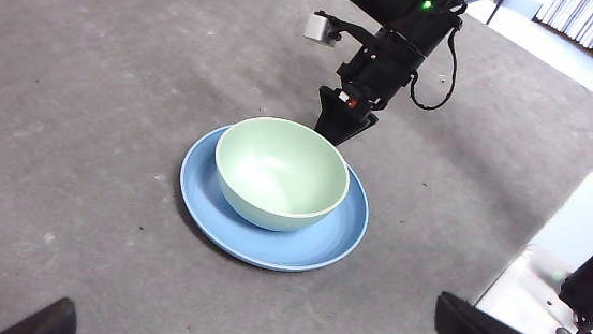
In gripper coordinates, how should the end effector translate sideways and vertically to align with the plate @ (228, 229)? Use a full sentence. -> The in-plane displacement from the gripper axis to the plate @ (228, 229) amounts to 3.0 centimeters to the left and 12.9 centimeters down.
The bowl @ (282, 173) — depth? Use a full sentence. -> The distance from the camera to the bowl @ (282, 173) is 54.5 centimeters.
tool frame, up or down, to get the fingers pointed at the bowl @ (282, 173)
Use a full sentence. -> For pointing at the bowl @ (282, 173), the required vertical shift in the gripper's frame is down.
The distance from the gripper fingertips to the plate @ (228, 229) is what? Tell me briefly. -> Distance from the fingertips to the plate @ (228, 229): 35.2 centimeters.
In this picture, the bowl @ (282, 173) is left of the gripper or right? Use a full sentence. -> With the gripper as reference, the bowl @ (282, 173) sits to the right.
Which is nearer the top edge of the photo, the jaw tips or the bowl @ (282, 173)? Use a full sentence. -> The bowl @ (282, 173) is nearer the top of the photo than the jaw tips.
